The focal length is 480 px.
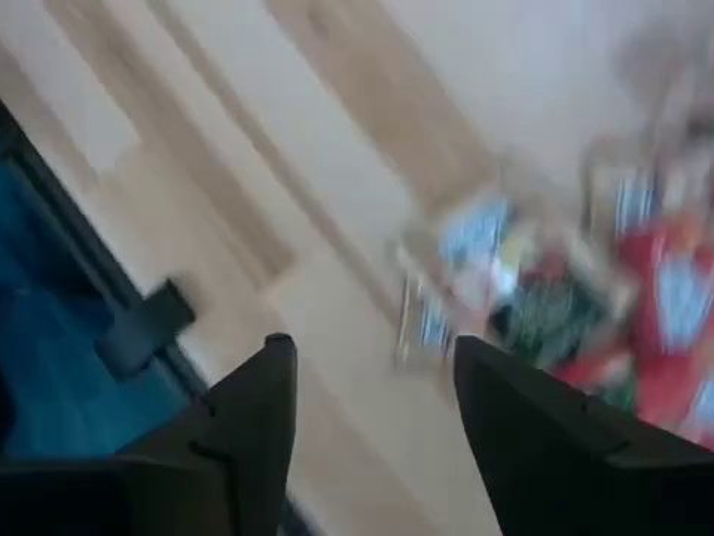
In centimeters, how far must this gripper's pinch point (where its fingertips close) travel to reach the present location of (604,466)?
5.7

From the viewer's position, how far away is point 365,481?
237 millimetres

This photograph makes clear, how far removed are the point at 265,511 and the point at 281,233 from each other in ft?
0.536

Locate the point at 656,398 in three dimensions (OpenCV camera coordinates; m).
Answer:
(0.121, 0.053, 0.201)

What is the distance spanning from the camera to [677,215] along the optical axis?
194 mm

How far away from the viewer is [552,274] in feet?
0.678

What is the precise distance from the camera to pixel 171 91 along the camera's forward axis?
231mm

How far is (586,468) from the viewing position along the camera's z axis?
0.062 metres

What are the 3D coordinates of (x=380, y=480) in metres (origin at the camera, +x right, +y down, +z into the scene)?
(0.011, 0.103, 0.235)

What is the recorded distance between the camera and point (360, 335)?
22.8cm

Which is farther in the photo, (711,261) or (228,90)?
(228,90)

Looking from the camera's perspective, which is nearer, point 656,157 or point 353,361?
point 656,157

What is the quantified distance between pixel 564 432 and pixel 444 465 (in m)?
0.177

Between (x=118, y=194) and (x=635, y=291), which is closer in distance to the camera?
(x=635, y=291)

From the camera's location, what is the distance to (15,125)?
0.251 meters

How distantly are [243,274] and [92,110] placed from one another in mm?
116

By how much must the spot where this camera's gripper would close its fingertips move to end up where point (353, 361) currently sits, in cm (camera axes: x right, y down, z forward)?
(-0.6, 2.5, 12.0)

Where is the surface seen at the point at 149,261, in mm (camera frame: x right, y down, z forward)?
(-108, -3, 245)

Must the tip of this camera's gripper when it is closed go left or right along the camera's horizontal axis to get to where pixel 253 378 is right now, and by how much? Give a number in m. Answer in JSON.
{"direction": "left", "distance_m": 0.022}

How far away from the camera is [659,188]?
0.195 m

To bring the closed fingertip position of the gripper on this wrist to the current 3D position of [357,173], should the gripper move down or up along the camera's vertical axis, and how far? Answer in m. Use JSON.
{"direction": "up", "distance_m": 0.061}

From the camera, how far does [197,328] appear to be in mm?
244

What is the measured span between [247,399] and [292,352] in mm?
26

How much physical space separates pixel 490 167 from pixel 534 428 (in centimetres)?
15.1

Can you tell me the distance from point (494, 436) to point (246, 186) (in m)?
0.176
